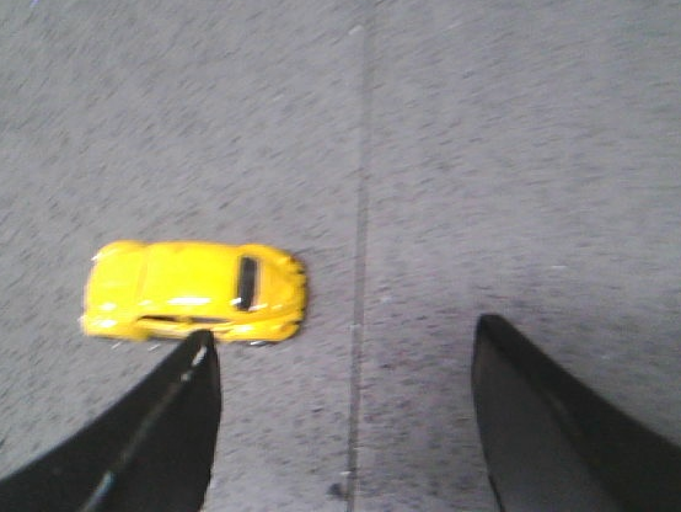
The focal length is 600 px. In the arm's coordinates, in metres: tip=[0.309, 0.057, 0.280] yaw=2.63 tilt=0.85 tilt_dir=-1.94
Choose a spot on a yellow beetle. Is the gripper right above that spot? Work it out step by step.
Yellow beetle: pixel (167, 289)
Where the gripper would land: (418, 454)
Gap right in the image: about -0.104 m
Gap up in the image: about 0.067 m
Image right, in the arm's axes = (cos(yaw), sin(yaw)) = (cos(2.63), sin(2.63)) = (-0.872, 0.490)
Image up, in the arm's axes = (-sin(yaw), cos(yaw)) = (-0.490, -0.872)
Move = gap right * image right + gap up * image up = -0.104 * (-0.872, 0.490) + 0.067 * (-0.490, -0.872) = (0.058, -0.109) m
New position = tip + move = (0.309, 0.057) + (0.058, -0.109) = (0.367, -0.052) m
Length of the move = sqrt(0.058^2 + (-0.109)^2) = 0.123 m
Lined up (within 0.02 m)? 0.123 >= 0.02, so no
